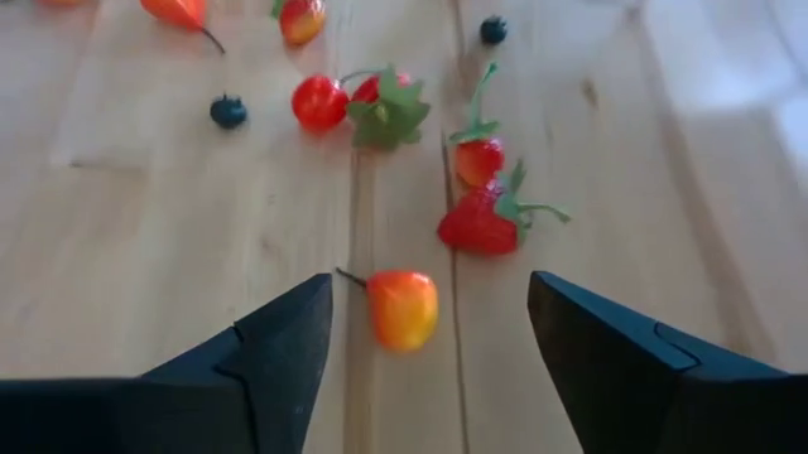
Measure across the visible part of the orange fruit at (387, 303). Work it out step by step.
Physical size: about 2.8 cm
Edges: (386, 348), (389, 270)
Size in pixels = sqrt((389 - 386)^2 + (348 - 270)^2) = 78 px
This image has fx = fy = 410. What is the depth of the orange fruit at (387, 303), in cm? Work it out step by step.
Distance = focal length * physical size / size in pixels = 410 * 2.8 / 78 = 14.7 cm
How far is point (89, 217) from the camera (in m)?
0.167
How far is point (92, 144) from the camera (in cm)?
17.9
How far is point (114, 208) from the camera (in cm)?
16.9
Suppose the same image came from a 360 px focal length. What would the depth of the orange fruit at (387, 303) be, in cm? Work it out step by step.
Distance = focal length * physical size / size in pixels = 360 * 2.8 / 78 = 12.9 cm
